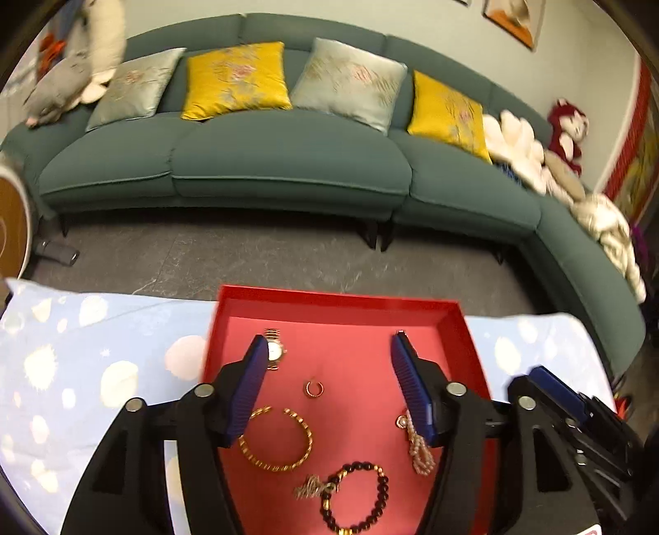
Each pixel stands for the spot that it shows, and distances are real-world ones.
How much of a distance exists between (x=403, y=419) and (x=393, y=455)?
1.39 inches

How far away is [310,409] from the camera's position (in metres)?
0.197

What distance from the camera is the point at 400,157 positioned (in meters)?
0.714

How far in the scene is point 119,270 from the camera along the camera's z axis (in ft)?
2.174

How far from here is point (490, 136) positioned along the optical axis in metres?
0.957

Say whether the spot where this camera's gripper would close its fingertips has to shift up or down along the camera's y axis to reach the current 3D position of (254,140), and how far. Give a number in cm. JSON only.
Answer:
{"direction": "up", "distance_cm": 41.3}

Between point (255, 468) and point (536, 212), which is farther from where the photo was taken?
point (536, 212)

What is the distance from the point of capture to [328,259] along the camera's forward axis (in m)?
0.887

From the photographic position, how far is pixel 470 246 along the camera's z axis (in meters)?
1.131

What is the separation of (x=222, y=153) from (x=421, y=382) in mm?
698

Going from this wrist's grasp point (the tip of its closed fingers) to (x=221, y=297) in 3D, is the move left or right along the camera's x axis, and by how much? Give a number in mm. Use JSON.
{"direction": "left", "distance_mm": 93}

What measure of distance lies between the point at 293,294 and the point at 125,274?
2.618 ft

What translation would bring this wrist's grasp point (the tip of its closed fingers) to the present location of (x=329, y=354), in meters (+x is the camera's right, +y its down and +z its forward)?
(-0.001, 0.040, 0.105)

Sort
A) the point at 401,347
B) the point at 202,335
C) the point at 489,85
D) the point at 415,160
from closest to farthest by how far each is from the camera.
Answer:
the point at 401,347 → the point at 202,335 → the point at 415,160 → the point at 489,85

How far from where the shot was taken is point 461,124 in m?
0.868

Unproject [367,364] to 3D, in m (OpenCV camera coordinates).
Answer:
(0.035, 0.085, 0.236)

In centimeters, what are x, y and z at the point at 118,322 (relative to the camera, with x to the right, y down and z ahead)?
(-22.6, 4.9, 19.9)

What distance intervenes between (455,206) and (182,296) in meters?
0.891

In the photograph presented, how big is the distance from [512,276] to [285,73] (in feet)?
4.678

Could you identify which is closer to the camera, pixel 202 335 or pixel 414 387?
pixel 414 387

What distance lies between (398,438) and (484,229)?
2.837 feet

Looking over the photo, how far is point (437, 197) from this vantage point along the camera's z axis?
2.337 ft

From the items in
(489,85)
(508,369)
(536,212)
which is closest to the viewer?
(508,369)

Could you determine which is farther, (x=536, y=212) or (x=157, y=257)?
(x=536, y=212)

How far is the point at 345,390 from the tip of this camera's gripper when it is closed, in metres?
0.110

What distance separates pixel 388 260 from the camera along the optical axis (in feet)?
3.073

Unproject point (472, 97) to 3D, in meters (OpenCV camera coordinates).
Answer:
(0.782, -0.992, 0.992)
